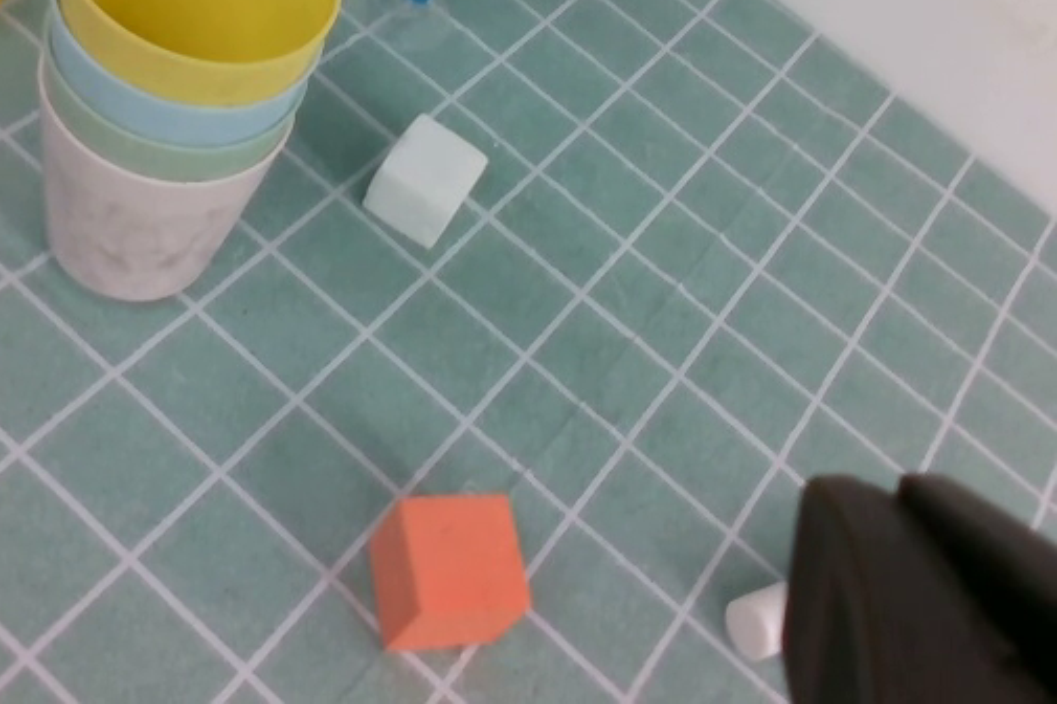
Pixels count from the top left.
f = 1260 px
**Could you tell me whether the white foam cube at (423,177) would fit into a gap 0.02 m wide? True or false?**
False

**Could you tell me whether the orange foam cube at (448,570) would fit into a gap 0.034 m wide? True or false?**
False

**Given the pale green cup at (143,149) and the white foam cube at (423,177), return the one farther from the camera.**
The white foam cube, by depth.

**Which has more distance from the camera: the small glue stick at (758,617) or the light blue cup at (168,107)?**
I think the small glue stick.

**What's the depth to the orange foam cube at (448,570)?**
I'd say 0.391 m.

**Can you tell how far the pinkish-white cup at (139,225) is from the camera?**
The pinkish-white cup at (139,225) sits about 0.404 m away.

